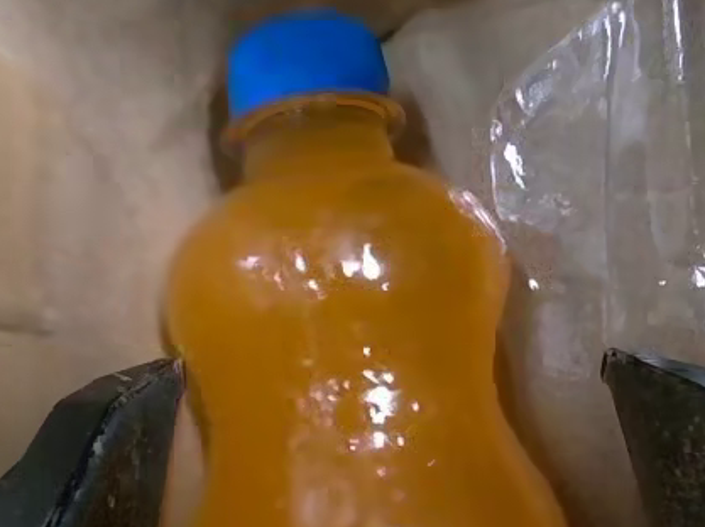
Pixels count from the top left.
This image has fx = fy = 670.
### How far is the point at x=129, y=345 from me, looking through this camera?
About 4.1 inches from the camera.

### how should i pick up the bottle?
grip it gently around the body, without crushing it

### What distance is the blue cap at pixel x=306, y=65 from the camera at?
4.1 inches, roughly.

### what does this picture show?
an orange bottle with a blue cap lies on a brownish surface between two dark gripper fingers, with some clear plastic beside it.

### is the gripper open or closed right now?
the gripper is open.

